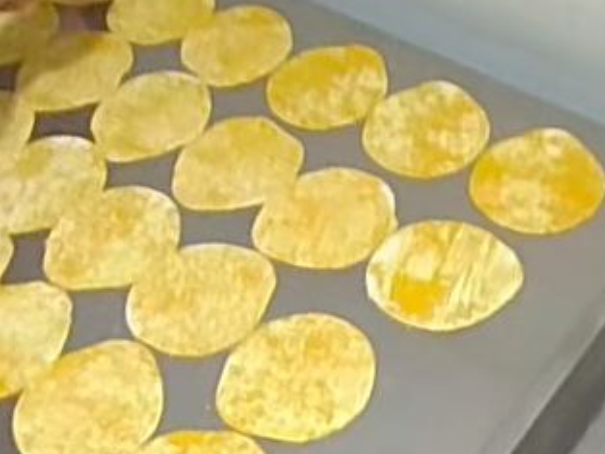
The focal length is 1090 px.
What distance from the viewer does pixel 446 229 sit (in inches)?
26.23

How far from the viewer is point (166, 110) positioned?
0.76 m

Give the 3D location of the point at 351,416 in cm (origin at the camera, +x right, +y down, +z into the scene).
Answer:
(2.7, 10.3, 58.9)

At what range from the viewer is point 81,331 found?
645mm

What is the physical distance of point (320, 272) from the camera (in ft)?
2.15

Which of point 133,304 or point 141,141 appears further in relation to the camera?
point 141,141

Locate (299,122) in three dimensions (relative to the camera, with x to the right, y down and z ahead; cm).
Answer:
(-0.2, -7.1, 74.2)

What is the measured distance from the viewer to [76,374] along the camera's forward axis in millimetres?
628

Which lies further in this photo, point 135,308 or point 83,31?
point 83,31

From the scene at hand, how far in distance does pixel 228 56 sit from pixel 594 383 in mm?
374

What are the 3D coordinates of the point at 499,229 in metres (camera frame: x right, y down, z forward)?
(0.121, 0.002, 0.665)

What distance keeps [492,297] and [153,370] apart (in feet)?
0.66

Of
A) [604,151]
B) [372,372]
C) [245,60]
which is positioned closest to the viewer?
[372,372]

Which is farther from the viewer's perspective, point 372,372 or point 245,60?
point 245,60

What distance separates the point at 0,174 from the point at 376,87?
261mm

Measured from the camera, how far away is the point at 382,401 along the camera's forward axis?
0.59 metres

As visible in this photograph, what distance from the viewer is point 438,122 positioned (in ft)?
2.39

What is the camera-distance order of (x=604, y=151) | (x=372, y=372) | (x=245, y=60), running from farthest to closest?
1. (x=245, y=60)
2. (x=604, y=151)
3. (x=372, y=372)

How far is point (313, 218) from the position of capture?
26.91 inches

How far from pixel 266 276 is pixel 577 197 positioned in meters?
0.20

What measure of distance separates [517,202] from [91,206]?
0.27 metres

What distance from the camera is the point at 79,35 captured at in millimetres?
829

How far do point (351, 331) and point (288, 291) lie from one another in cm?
4.9
